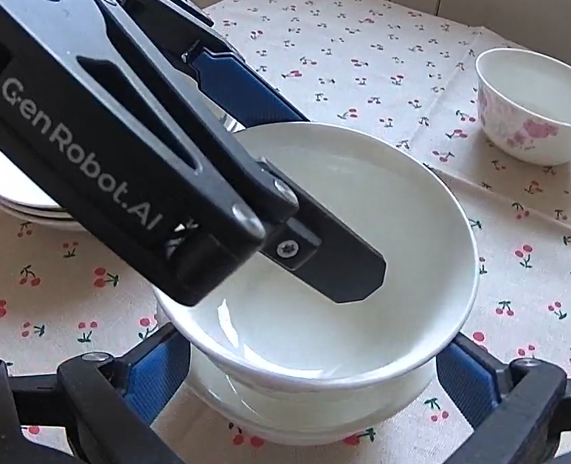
what is distance between the surface at (98,151) and the surface at (438,114)
Answer in mm. No need to be exact. Number only.
=> 359
what is distance between the surface at (528,18) and the surface at (91,88)
Answer in mm. No need to be exact. Number only.
=> 808
what is distance between the surface at (285,448) and the surface at (566,306)
Answer in mm. No need to be exact. Number only.
=> 177
At what distance from the camera does the surface at (98,151) appear? Answer in mm. No need to be exact. Number only.
=> 73
